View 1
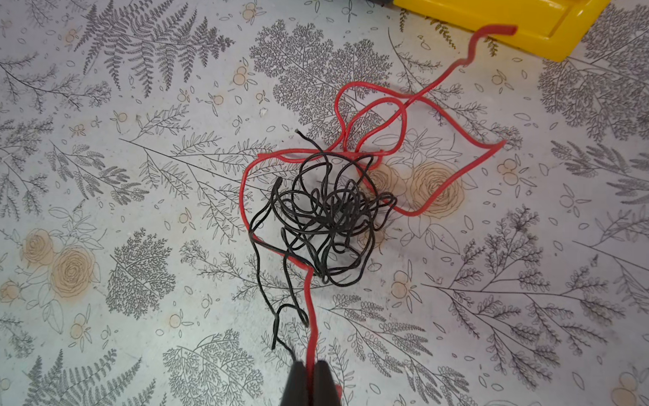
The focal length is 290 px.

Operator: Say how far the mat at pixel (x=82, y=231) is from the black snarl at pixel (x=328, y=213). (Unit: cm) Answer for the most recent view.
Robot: 20.4
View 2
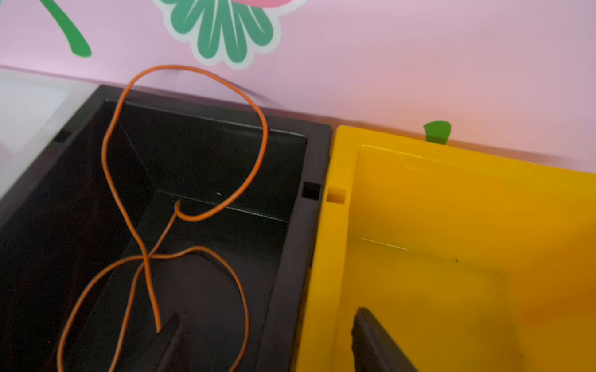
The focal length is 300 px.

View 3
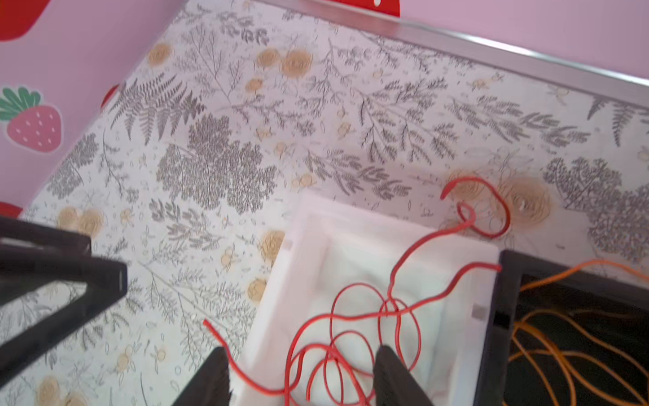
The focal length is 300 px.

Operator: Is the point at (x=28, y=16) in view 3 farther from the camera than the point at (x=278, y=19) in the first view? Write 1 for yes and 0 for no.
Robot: 1
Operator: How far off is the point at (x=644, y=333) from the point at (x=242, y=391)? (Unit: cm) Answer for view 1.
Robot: 25.7
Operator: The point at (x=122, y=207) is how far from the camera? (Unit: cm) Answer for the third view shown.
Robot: 33.5
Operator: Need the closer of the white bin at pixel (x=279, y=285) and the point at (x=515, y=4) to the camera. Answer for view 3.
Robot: white bin at pixel (x=279, y=285)
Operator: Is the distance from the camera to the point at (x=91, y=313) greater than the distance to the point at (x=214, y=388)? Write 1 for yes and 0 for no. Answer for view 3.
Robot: 1
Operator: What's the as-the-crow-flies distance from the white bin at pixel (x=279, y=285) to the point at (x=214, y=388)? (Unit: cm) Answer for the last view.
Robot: 11.6
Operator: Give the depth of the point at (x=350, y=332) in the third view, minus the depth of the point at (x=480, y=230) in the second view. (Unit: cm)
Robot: 8.6
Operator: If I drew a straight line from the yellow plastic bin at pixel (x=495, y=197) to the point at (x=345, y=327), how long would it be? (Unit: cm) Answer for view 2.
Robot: 9.2
